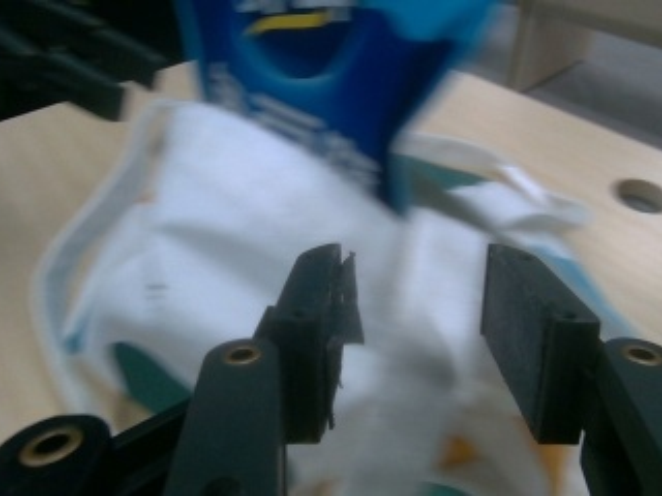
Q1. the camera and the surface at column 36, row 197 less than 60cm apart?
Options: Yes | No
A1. Yes

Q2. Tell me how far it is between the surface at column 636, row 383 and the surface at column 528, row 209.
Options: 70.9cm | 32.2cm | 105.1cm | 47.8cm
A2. 32.2cm

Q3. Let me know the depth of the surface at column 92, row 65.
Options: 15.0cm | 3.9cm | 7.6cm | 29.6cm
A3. 29.6cm

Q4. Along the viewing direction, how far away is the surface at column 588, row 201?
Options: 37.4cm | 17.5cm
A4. 37.4cm

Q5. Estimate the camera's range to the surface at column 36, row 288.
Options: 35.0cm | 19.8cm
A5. 35.0cm

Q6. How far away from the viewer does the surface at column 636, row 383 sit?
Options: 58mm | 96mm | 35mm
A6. 58mm

